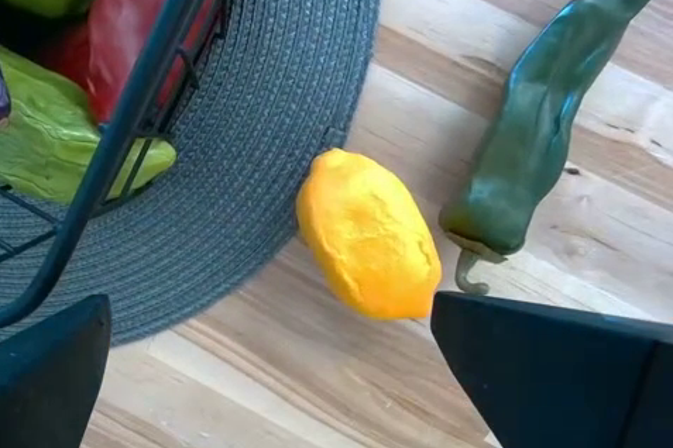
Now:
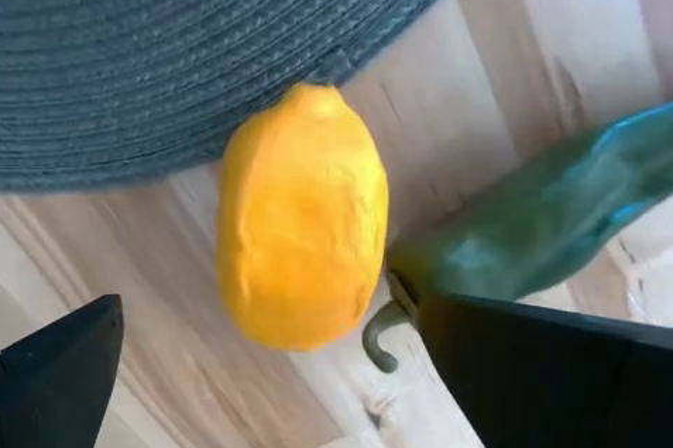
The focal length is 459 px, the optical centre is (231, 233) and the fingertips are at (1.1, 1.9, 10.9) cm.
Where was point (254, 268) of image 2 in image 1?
[348, 266]
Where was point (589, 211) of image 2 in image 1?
[537, 120]
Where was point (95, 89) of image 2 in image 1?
[208, 229]
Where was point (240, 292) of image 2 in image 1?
[349, 286]
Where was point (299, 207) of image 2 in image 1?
[351, 217]
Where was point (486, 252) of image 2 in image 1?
[489, 182]
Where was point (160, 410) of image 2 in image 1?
[364, 437]
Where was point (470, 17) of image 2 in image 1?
[393, 67]
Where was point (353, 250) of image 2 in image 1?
[397, 222]
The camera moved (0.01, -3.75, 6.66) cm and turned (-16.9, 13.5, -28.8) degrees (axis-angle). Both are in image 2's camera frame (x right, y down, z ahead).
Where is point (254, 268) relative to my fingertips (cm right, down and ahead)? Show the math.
In image 1: (348, 266)
Lens distortion: small
Without the rotation = (348, 266) rotated by (16.9, -13.5, 28.8) degrees = (245, 160)
Disparity in y = 160 − 268 = -108 px
Pixels from centre = 160 − 233 = -73 px
Depth = (focal length × move down − pixels from centre × move ahead) ÷ disparity = (459 × (-3.75) − (-73) × 6.66) ÷ (-108) = (-1721.25 − (-486.18)) ÷ (-108) = -1235.07 ÷ (-108) = 11.4 cm
Right of the camera = (x − centre x) × depth ÷ focal length = (254 − 231) × 11.4 ÷ 459 = 0.6 cm
Down from the camera = (y − centre y) × depth ÷ focal length = (268 − 233) × 11.4 ÷ 459 = 0.9 cm
Offset = (right, down, depth) − fingertips = (0.6, 0.9, 11.4) − (1.1, 1.9, 10.9) = (-0.5, -1.0, 0.5) cm
Between the fingers? maybe
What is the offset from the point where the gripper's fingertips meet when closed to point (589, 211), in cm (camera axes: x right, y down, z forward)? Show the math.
In image 1: (537, 120)
Lens distortion: small
Without the rotation = (537, 120) rotated by (16.9, -13.5, 28.8) degrees = (463, 127)
Disparity in x = 463 − 589 = -126 px
Pixels from centre = 463 − 231 = 232 px
Depth = (focal length × move right − pixels from centre × move ahead) ÷ disparity = (459 × 0.01 − 232 × 6.66) ÷ (-126) = (4.59 − 1545.12) ÷ (-126) = -1540.53 ÷ (-126) = 12.2 cm
Right of the camera = (x − centre x) × depth ÷ focal length = (589 − 231) × 12.2 ÷ 459 = 9.5 cm
Down from the camera = (y − centre y) × depth ÷ focal length = (211 − 233) × 12.2 ÷ 459 = -0.6 cm
Offset = (right, down, depth) − fingertips = (9.5, -0.6, 12.2) − (1.1, 1.9, 10.9) = (8.4, -2.5, 1.3) cm
Between the fingers? no
